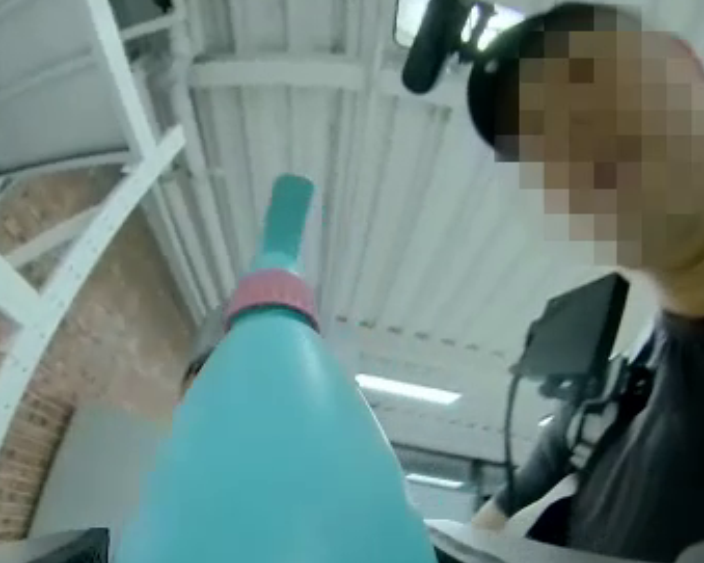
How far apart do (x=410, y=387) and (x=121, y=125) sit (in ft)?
9.780

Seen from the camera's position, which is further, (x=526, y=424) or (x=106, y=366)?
(x=526, y=424)

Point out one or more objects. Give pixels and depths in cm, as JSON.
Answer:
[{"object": "bottle", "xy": [271, 547], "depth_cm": 4.7}]

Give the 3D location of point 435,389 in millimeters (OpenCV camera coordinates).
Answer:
(845, 1008, 3041)

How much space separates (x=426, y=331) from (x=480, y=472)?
9.894ft

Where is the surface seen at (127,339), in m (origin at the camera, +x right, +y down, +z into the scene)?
(-1.230, 0.270, 1.435)

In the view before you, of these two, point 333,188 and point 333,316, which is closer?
point 333,188

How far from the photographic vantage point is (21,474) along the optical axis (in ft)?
2.026

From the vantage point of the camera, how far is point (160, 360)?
181.7 cm

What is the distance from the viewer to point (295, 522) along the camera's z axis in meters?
0.052

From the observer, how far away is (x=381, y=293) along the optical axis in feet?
8.119

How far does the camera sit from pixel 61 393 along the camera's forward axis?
2.990 ft

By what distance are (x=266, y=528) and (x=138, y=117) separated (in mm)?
736

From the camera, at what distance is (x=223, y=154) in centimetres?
170.9

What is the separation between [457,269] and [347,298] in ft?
2.762

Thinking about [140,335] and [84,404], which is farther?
[140,335]

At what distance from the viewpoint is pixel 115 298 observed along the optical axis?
1320 mm

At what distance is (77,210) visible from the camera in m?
1.040
